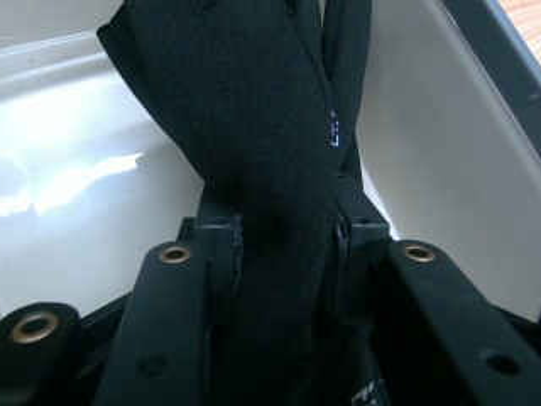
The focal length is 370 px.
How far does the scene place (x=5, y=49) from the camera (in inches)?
6.47

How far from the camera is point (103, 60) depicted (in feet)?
0.575

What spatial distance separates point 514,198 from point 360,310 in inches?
3.60

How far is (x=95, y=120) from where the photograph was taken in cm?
16.6

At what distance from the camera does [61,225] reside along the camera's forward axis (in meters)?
0.149

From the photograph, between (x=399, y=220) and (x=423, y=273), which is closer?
(x=423, y=273)

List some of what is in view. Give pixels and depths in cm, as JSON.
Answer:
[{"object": "bin", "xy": [19, 170], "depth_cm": 15.1}, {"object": "glove", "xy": [264, 153], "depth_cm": 8.6}]

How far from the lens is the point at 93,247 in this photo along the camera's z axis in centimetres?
15.0

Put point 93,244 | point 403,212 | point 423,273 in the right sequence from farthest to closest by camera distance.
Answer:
point 403,212
point 93,244
point 423,273

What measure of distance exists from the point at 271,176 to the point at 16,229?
12.1cm

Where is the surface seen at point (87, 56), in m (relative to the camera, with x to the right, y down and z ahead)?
(-0.090, -0.072, 0.174)

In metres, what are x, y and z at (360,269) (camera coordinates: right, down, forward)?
(0.021, 0.016, 0.086)

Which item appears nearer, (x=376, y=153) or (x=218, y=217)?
(x=218, y=217)

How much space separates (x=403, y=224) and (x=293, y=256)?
12.3 cm

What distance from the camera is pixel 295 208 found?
0.282 ft

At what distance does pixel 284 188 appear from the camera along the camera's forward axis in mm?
86

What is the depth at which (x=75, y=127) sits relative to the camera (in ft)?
0.533
